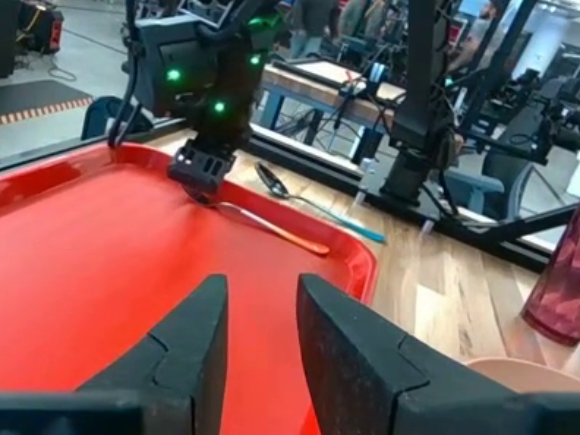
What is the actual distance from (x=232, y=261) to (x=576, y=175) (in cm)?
514.9

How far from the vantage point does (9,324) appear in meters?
0.30

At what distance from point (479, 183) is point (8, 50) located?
10.734 feet

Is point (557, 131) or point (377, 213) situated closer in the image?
point (377, 213)

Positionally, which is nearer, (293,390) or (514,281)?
(293,390)

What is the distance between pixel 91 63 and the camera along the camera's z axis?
4.29 m

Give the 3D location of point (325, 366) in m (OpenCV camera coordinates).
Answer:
(0.006, 0.027, 0.086)

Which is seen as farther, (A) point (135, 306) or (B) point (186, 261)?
(B) point (186, 261)

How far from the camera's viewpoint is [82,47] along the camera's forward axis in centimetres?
471.7

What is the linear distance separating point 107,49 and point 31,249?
5.25 meters

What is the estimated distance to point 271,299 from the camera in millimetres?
436

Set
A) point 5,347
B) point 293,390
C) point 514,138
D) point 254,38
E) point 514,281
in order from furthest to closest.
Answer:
point 514,138, point 514,281, point 254,38, point 293,390, point 5,347

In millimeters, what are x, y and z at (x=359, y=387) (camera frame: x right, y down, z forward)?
(10, 25, 72)

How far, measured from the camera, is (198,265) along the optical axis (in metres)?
0.44

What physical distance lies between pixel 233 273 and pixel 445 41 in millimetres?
394

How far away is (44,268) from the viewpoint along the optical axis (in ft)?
1.17

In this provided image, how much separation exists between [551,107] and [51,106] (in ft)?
9.57

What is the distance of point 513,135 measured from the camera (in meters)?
1.92

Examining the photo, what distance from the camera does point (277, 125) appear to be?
2.10 metres

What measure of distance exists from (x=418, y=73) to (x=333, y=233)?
0.811ft

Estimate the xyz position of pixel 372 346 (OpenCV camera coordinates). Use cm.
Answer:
(1.2, 1.9, 7.4)

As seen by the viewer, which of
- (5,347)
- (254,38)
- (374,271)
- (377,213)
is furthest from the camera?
(377,213)

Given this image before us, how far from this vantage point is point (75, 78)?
373.4 centimetres
